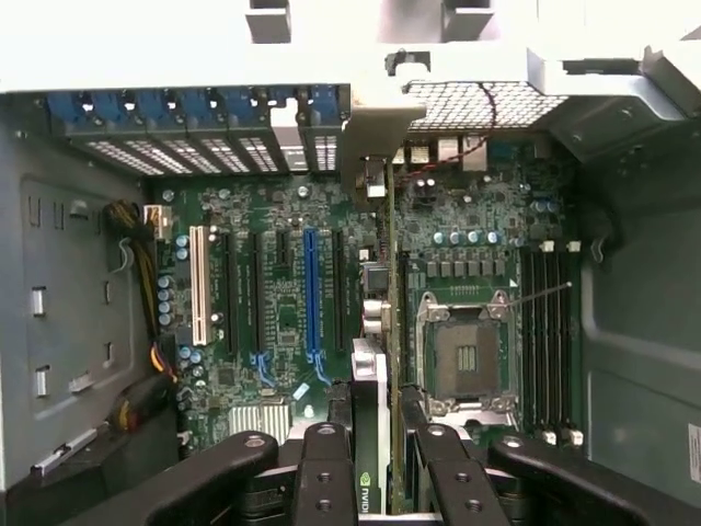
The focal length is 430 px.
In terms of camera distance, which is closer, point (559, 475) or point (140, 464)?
point (559, 475)

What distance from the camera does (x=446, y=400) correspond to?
325 mm

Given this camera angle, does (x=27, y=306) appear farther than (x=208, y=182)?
No

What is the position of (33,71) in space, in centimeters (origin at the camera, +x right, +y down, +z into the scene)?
(-12.8, -8.0, 17.3)

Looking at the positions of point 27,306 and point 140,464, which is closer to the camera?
point 27,306

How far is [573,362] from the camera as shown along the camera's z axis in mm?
332

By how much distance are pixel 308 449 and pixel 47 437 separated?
178mm

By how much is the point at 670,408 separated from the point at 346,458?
0.803ft

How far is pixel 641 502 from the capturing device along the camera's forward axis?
0.253 feet

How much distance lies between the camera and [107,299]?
265 mm

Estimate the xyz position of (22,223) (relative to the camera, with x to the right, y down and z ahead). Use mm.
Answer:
(-148, -21, 193)

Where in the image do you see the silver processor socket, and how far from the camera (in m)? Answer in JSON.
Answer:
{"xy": [466, 355], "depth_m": 0.329}

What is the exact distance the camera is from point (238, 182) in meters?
0.32

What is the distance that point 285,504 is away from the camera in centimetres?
9.6

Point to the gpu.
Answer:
(380, 328)

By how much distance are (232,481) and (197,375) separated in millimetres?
249

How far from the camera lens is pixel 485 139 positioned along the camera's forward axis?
0.30 m

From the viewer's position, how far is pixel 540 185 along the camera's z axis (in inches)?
13.06

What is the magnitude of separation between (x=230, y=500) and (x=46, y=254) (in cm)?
17.9
